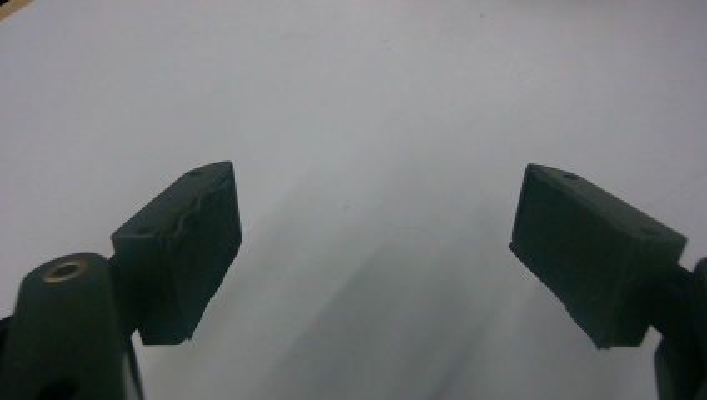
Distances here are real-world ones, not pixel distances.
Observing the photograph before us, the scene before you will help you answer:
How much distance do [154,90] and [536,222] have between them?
0.690 feet

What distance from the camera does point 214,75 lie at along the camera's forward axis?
20.5cm

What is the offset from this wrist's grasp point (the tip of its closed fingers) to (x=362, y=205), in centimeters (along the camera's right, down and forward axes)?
(-0.1, 0.7, 3.6)

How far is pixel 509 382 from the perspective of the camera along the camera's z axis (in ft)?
0.341

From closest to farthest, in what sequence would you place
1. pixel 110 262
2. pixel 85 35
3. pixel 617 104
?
pixel 110 262, pixel 617 104, pixel 85 35

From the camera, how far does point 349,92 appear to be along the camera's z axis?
0.178m

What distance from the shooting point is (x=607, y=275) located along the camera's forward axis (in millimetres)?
72

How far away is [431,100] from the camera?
16.5 centimetres

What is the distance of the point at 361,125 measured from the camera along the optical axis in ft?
0.541

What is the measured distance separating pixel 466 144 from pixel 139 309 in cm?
12.7

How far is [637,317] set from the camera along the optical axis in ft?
0.232

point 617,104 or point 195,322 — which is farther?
point 617,104

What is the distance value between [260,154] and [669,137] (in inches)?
6.46

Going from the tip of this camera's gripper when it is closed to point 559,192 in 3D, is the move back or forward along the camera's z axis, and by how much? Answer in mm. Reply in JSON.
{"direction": "back", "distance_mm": 24}

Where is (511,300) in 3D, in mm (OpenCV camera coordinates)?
(50, 32, 115)

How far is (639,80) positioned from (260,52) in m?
0.186

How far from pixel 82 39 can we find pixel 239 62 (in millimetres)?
141

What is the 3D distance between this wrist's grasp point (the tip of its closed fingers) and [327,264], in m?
0.041

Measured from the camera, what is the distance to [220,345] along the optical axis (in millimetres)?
125

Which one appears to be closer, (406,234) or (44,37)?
(406,234)

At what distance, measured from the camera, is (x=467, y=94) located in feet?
0.534

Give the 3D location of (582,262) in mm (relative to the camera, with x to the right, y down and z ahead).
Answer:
(50, 14, 78)

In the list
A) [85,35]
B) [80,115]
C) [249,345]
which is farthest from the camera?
[85,35]

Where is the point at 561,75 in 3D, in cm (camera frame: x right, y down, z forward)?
(9.1, -5.5, 15.8)

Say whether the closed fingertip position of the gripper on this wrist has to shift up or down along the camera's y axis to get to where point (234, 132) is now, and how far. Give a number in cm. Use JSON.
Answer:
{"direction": "up", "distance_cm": 2.9}

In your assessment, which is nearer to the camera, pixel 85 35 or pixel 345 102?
pixel 345 102
